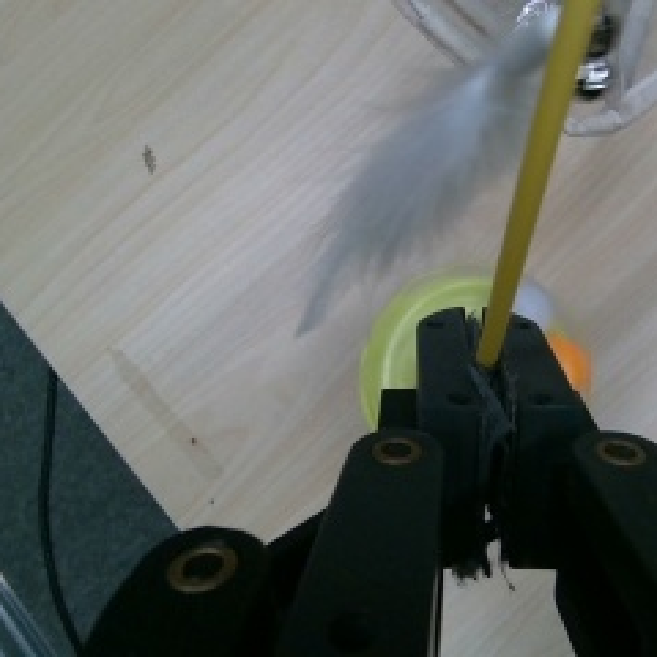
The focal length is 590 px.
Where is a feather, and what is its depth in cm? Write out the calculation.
Pixel: (453, 146)
Opposite edges: (393, 132), (463, 209)
Apparent size = √((463 − 393)² + (209 − 132)²) = 104 px
Real size ≈ 5.5 cm
Distance from the camera = focal length × real size ÷ apparent size = 590 × 5.5 ÷ 104 = 31.2 cm
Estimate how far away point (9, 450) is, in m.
0.965
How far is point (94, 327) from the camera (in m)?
0.313
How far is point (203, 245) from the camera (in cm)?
31.1
